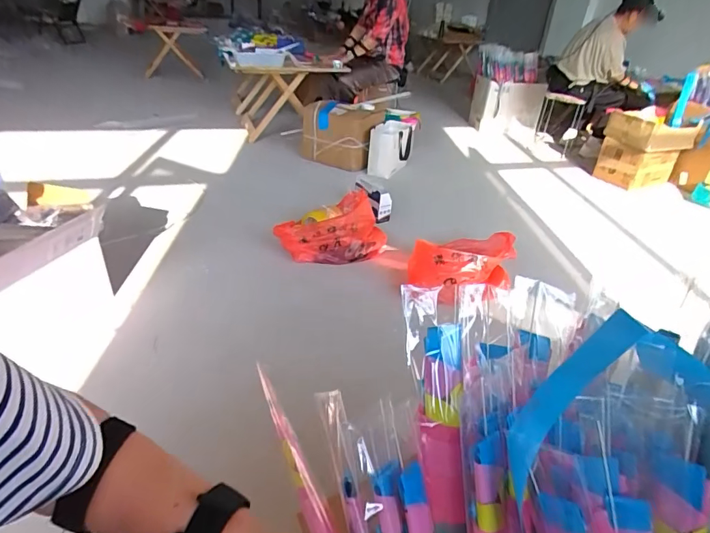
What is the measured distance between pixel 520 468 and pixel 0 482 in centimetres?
44.4

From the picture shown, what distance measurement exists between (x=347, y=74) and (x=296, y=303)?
1.742 m

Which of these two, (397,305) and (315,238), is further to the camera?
(315,238)

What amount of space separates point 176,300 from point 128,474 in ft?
4.381

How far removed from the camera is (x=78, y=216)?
1.308 m

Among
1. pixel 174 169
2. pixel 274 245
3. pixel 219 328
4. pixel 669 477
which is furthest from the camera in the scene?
pixel 174 169

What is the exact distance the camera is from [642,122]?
7.917 ft

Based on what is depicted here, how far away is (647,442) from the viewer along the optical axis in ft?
1.489

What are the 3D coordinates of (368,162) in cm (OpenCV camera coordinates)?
(7.8, -60.5, 259.7)

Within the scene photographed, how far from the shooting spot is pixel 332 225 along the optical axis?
5.938 feet

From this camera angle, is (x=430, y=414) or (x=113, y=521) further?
(x=430, y=414)

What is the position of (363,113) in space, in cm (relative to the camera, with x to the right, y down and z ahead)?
(4.8, -89.9, 261.6)

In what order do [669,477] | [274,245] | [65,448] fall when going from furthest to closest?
[274,245]
[669,477]
[65,448]

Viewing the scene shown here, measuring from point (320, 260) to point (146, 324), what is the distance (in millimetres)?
666

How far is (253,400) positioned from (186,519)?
3.271ft

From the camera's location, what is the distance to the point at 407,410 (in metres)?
0.516

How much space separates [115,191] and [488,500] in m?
2.236

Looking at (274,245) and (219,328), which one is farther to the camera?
(274,245)

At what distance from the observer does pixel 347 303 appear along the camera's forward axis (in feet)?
5.242

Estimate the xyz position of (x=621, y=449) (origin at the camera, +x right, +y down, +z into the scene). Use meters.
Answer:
(0.276, 0.190, 0.463)

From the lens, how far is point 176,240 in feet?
5.999

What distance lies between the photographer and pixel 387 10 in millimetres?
2567

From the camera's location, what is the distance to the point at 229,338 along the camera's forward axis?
4.684ft
